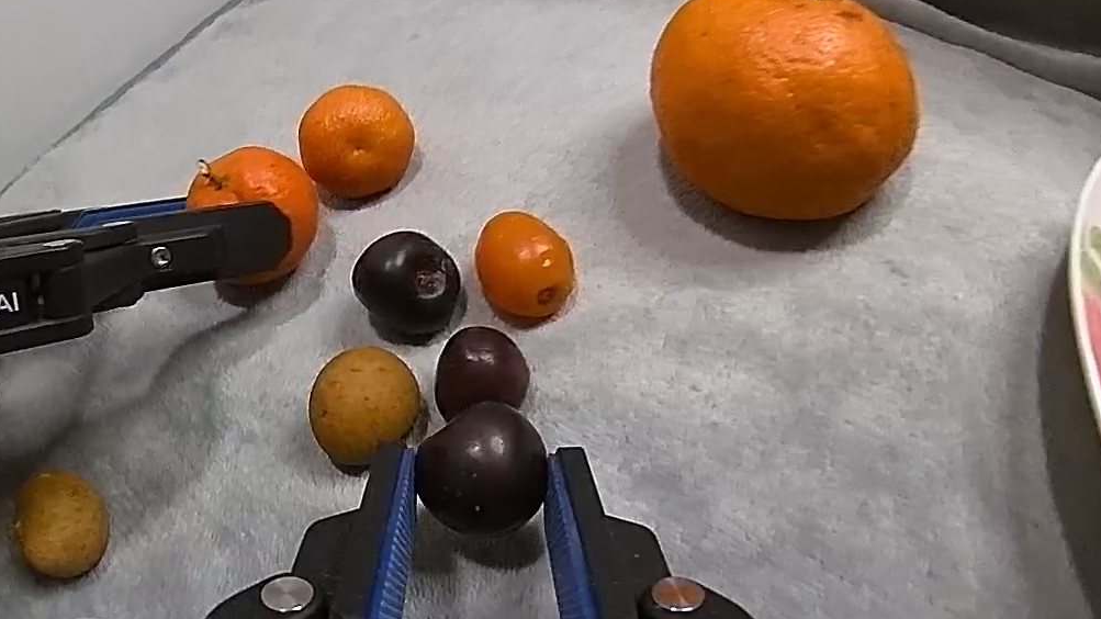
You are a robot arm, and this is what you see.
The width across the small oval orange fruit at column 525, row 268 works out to 2.4 centimeters.
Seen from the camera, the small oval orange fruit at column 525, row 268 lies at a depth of 16.0 centimeters.
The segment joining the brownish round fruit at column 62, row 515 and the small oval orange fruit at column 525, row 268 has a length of 13.1 centimeters.
